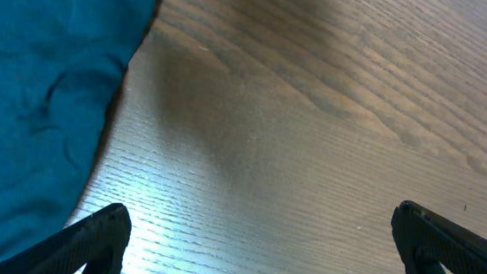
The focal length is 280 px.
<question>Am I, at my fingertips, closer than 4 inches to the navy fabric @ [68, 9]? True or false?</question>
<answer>false</answer>
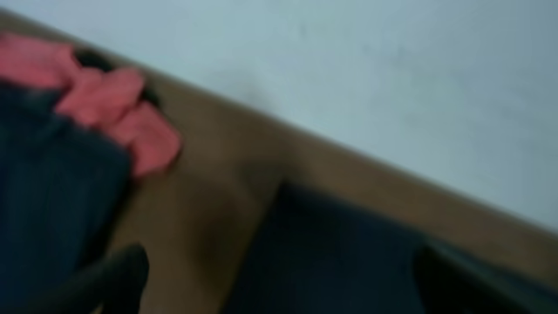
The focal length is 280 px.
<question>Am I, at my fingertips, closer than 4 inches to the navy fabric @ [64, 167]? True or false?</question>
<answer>false</answer>
